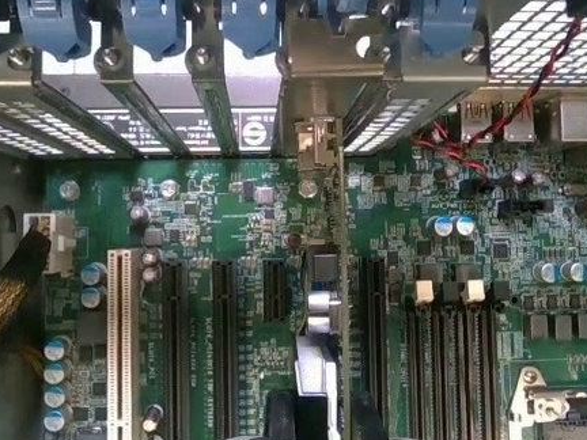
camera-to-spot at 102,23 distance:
11.4 centimetres
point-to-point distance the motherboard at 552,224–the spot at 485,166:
3.9 centimetres
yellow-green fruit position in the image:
no yellow-green fruit in this image
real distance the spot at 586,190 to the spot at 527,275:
4.6 centimetres
